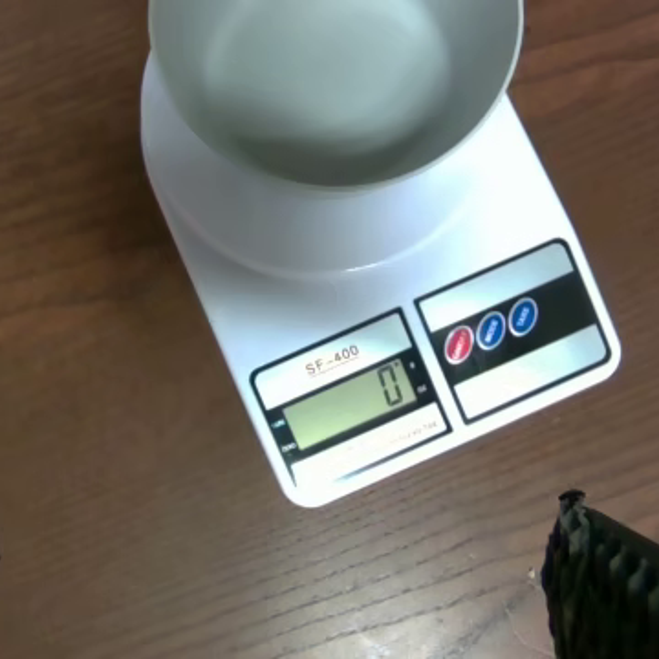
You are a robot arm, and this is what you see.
gripper lateral delta to the red button at [460, 341]: right 7.7 cm
the white scale at [403, 302] distance (gripper tips): 16.2 cm
gripper approach offset of the red button at [460, 341]: 14.5 cm
